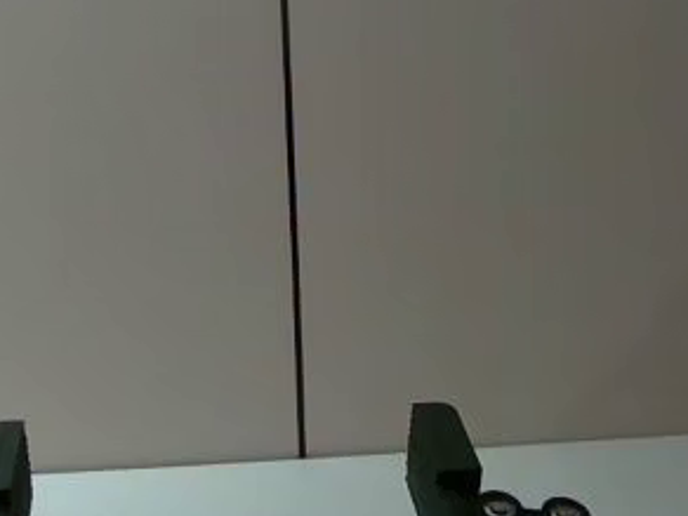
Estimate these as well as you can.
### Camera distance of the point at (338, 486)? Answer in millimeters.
549mm.

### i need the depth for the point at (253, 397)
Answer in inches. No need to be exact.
22in.

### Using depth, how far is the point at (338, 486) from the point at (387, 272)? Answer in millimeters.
125mm.

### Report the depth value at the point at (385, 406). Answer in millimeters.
578mm.

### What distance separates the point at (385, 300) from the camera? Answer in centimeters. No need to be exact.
55cm.

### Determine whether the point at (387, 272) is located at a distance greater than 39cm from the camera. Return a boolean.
True

